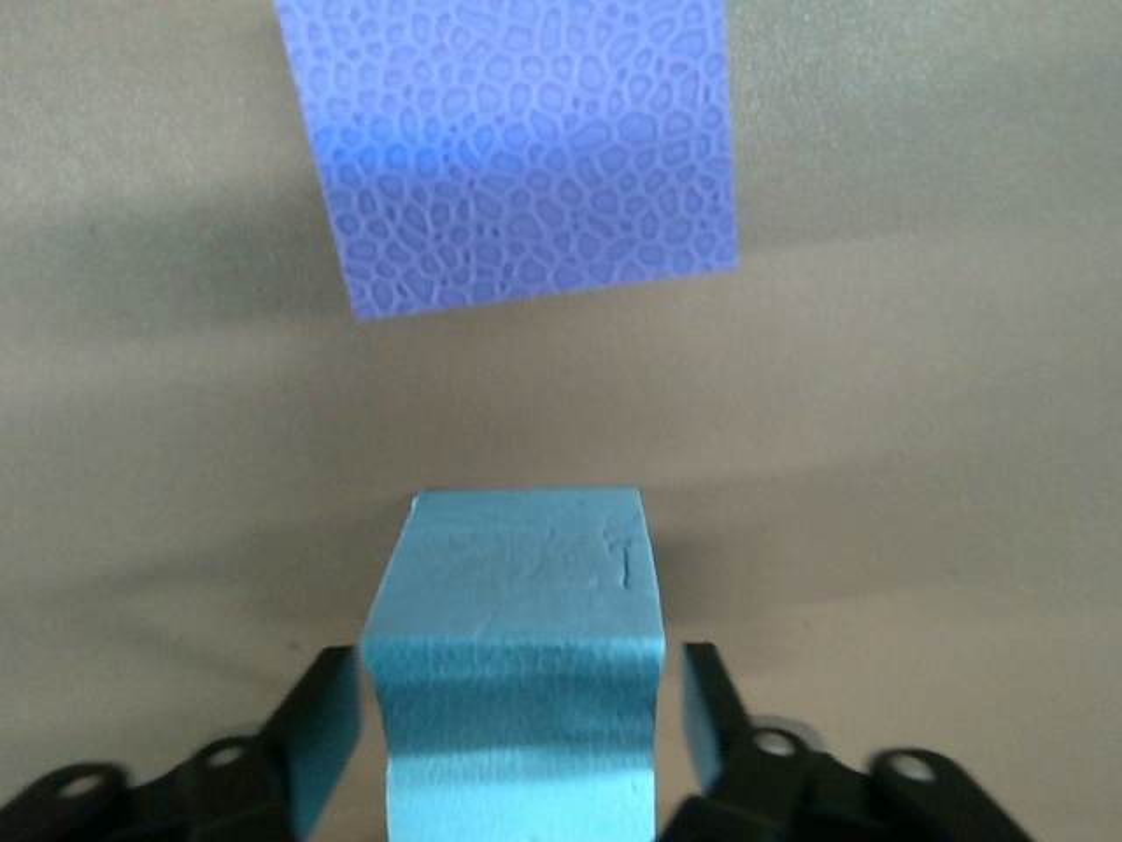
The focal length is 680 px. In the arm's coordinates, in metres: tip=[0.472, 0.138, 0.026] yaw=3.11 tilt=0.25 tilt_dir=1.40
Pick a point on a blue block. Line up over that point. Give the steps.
Blue block: at (518, 702)
Spot straight below the gripper: (520, 670)
Error right in the image ≈ 0.002 m
Error up in the image ≈ 0.016 m (as if seen from straight overhead; perspective puts the point's pixel below the landing spot)
Image right, in the arm's axes = (cos(yaw), sin(yaw)) = (cos(3.11), sin(3.11)) = (-1.000, 0.032)
Image up, in the arm's axes = (-sin(yaw), cos(yaw)) = (-0.032, -1.000)
Move = error right * image right + error up * image up = 0.002 * (-1.000, 0.032) + 0.016 * (-0.032, -1.000) = (-0.003, -0.016) m
Target = tip + move = (0.472, 0.138) + (-0.003, -0.016) = (0.469, 0.122) m
Length of the move = sqrt((-0.003)^2 + (-0.016)^2) = 0.016 m
Lined up to begin with (within 0.02 m)? 0.016 < 0.02, so yes
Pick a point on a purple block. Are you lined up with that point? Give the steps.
Purple block: at (518, 149)
Spot straight below the gripper: (520, 670)
Error right in the image ≈ 0.005 m
Error up in the image ≈ 0.116 m
Image right, in the arm's axes = (cos(yaw), sin(yaw)) = (cos(3.11), sin(3.11)) = (-1.000, 0.032)
Image up, in the arm's axes = (-sin(yaw), cos(yaw)) = (-0.032, -1.000)
Move = error right * image right + error up * image up = 0.005 * (-1.000, 0.032) + 0.116 * (-0.032, -1.000) = (-0.009, -0.116) m
Target = tip + move = (0.472, 0.138) + (-0.009, -0.116) = (0.463, 0.022) m
Length of the move = sqrt((-0.009)^2 + (-0.116)^2) = 0.116 m
Lined up (within 0.02 m)? 0.116 >= 0.02, so no
